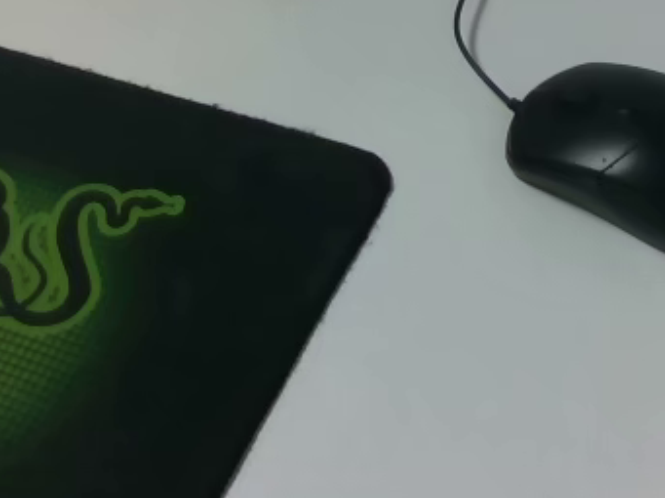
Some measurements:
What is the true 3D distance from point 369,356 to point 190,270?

7.8 cm

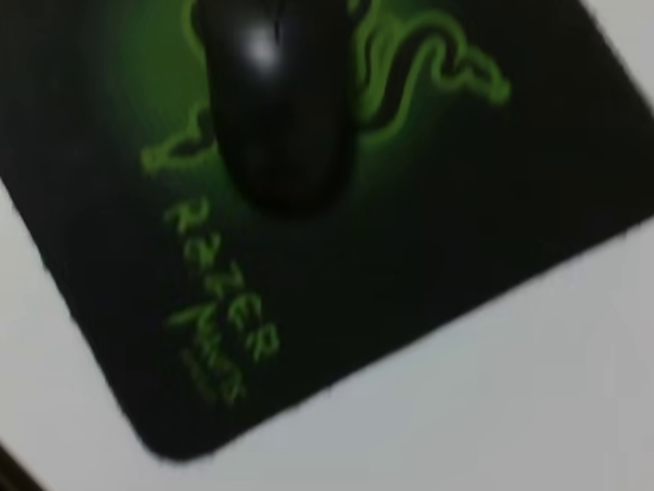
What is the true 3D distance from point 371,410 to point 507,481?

5.8 cm

